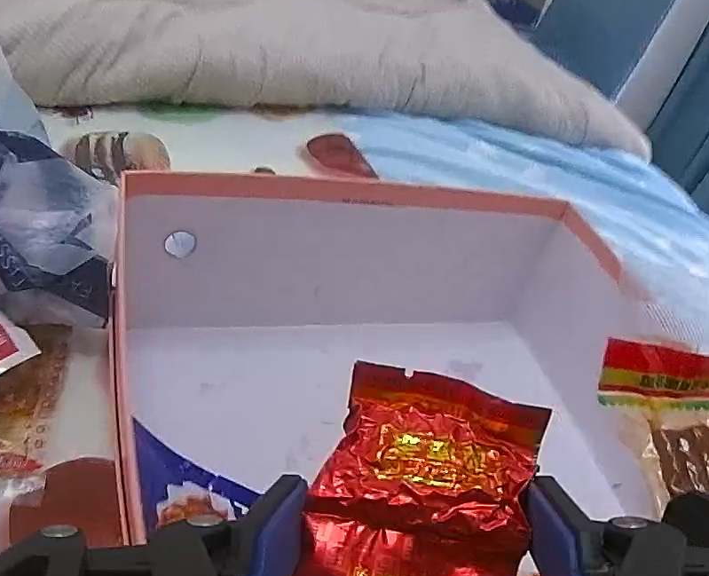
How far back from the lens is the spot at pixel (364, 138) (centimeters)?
68cm.
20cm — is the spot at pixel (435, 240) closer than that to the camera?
No.
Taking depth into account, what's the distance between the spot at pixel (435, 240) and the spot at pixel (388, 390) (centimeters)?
29cm.
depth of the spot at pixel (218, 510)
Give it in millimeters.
292mm.
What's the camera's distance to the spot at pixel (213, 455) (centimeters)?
35cm.
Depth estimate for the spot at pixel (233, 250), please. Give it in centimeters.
39cm.
